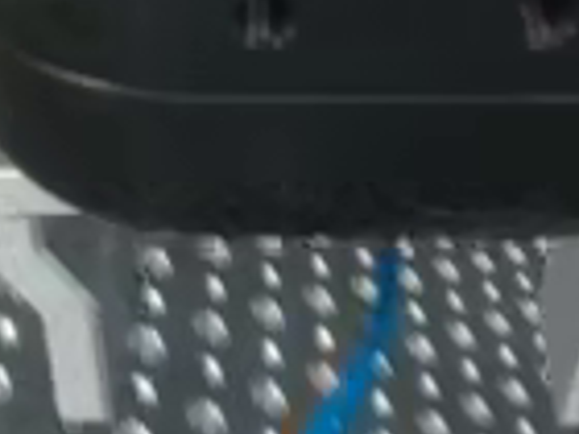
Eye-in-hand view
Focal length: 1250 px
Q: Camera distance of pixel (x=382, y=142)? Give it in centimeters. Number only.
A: 8.7
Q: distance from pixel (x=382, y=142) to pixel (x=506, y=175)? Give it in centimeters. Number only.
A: 1.0
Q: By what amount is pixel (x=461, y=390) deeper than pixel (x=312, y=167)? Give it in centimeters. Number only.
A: 20.8
